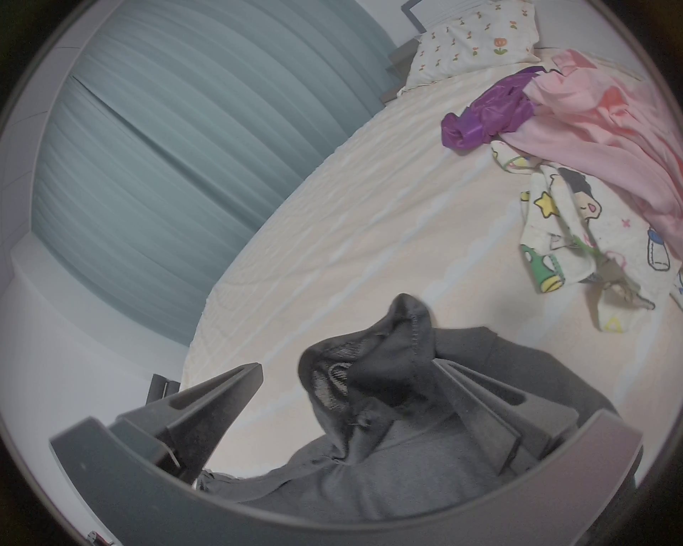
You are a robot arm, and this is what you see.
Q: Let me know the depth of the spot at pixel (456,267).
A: 14.3 cm
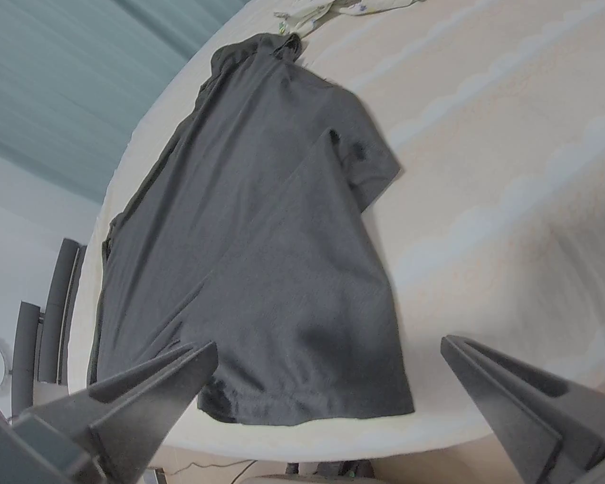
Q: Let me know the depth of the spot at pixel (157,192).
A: 38.6 cm
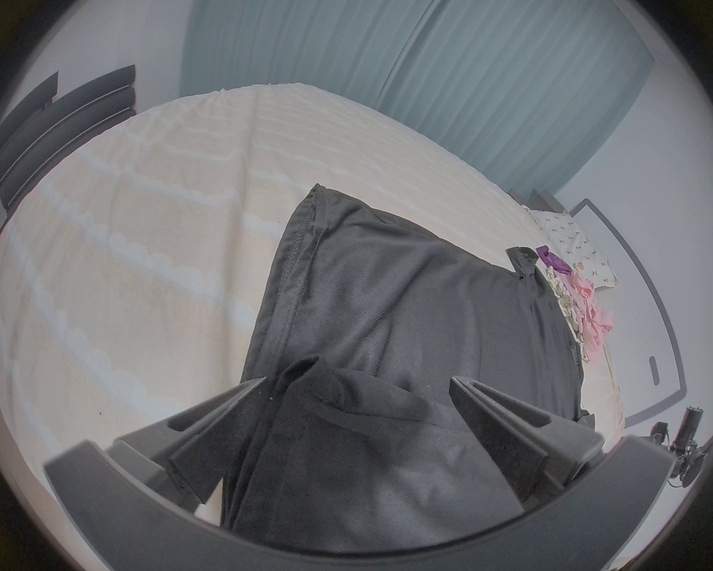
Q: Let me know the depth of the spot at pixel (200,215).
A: 13.4 cm
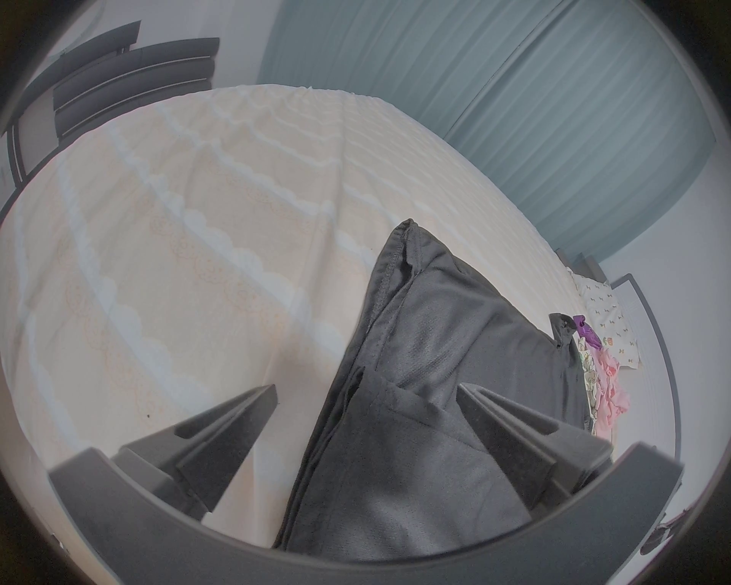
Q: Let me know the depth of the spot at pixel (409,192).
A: 26.8 cm
